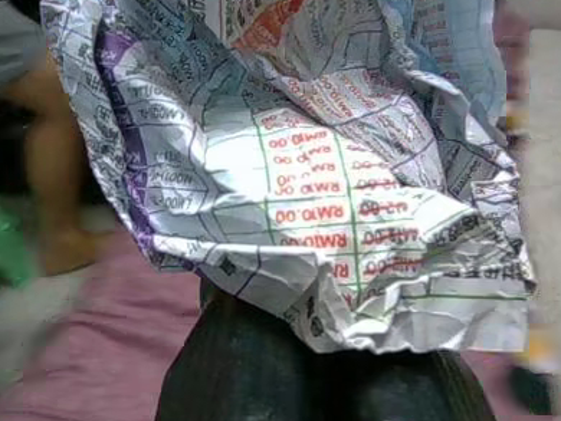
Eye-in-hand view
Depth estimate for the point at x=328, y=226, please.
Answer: Somewhere near 6.8 cm.
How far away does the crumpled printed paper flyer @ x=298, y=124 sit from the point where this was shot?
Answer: 8.2 cm, roughly.
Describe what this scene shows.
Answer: A large crumpled sheet printed with red, black and purple text fills much of the view, held up by a dark gripper. Behind it are a blurry pinkish cloth and a pale floor. Part of a person's bare leg and foot can be seen at the left.
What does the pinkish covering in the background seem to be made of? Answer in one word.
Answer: Fabric
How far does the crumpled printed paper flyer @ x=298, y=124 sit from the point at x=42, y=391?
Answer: Close to 49.0 cm.
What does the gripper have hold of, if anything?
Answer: A crumpled printed paper
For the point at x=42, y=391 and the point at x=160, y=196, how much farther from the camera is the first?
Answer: Something like 41.9 cm.
